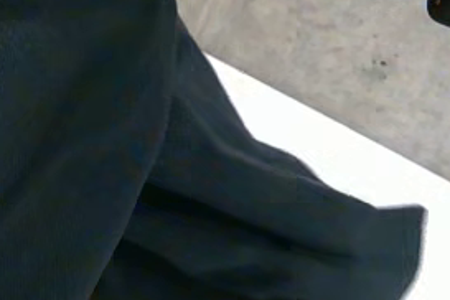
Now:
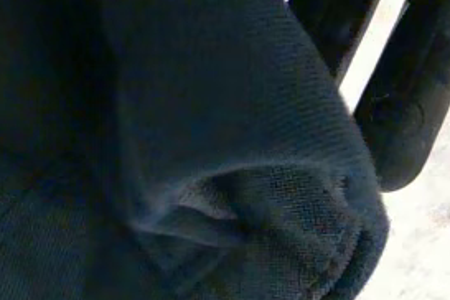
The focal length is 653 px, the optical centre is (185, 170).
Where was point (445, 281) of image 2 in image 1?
[328, 9]
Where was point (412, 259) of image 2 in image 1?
[299, 3]
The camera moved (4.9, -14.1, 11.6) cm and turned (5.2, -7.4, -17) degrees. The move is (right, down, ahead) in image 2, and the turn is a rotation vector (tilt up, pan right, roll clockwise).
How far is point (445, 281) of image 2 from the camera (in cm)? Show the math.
In image 1: (328, 9)
Lens distortion: small
Corrected for the turn = (328, 9) rotated by (-5.2, 7.4, 17) degrees = (449, 127)
Parallax in y = 127 - 281 = -154 px
Pixels from centre = 127 - 170 = -43 px
Depth = (focal length * move down - pixels from centre * move ahead) / parallax = (653 * (-14.1) - (-43) * 11.6) / (-154) = (-9207.3 - (-498.8)) / (-154) = -8708.5 / (-154) = 56.5 cm
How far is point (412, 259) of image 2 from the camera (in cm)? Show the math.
In image 1: (299, 3)
Lens distortion: small
Corrected for the turn = (299, 3) rotated by (-5.2, 7.4, 17) degrees = (421, 113)
Parallax in y = 113 - 259 = -146 px
Pixels from centre = 113 - 170 = -57 px
Depth = (focal length * move down - pixels from centre * move ahead) / parallax = (653 * (-14.1) - (-57) * 11.6) / (-146) = (-9207.3 - (-661.2)) / (-146) = -8546.1 / (-146) = 58.5 cm
